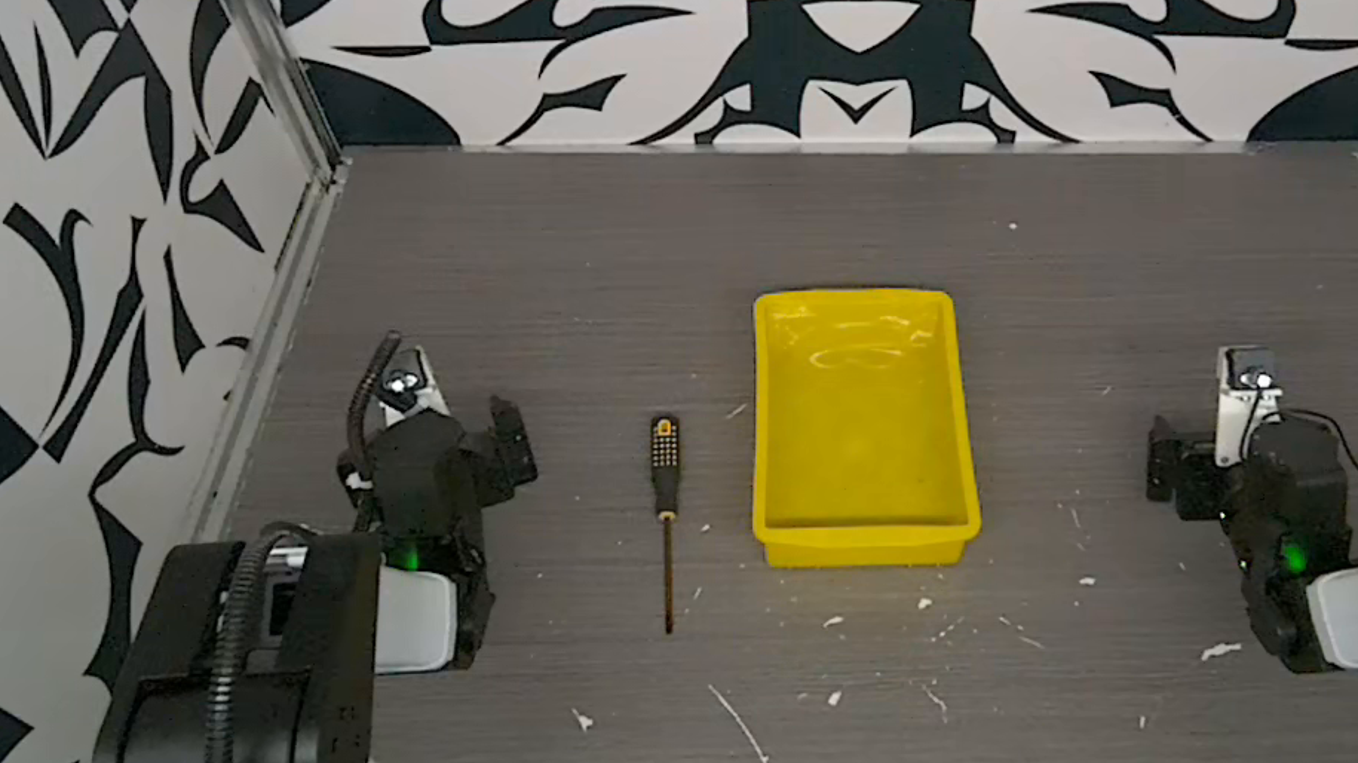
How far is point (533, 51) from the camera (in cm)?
118.1
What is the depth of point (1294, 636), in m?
0.714
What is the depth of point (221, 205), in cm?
109.8
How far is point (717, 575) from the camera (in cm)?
93.3
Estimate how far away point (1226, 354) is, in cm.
86.2
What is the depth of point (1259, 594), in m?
0.741
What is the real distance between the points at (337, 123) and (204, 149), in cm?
21.3
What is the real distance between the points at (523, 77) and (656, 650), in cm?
62.2
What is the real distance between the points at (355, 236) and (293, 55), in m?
0.198
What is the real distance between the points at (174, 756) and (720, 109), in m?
0.890
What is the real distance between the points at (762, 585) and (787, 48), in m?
0.555
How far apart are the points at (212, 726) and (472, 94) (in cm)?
88.3
